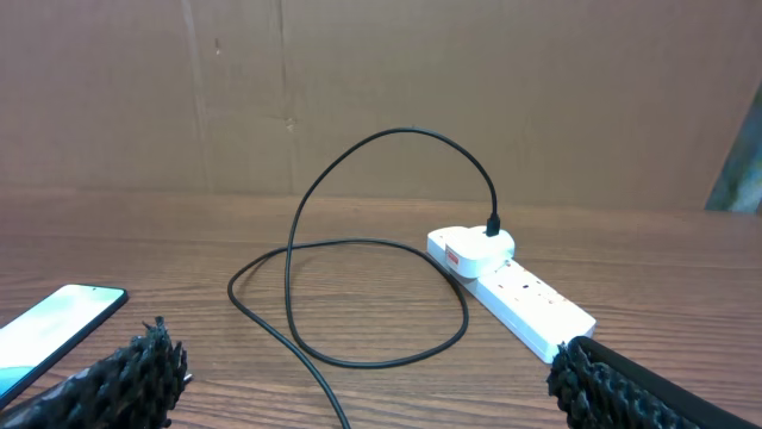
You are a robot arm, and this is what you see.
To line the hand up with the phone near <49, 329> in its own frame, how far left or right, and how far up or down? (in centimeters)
29.6 cm to the left / 16.7 cm down

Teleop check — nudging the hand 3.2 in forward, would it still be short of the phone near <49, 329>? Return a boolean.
true

